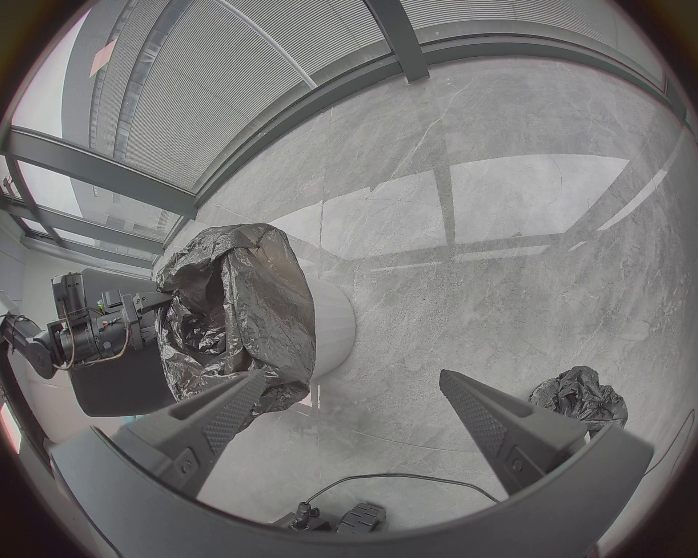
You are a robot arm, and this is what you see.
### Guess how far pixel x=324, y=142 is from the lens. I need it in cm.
46.7 centimeters

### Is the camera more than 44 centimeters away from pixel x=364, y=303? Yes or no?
no

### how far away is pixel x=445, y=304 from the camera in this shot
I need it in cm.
26.6 centimeters

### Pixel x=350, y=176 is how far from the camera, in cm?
39.3 centimeters

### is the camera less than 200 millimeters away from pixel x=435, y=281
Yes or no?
no

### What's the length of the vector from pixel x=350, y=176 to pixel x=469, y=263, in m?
0.308 meters

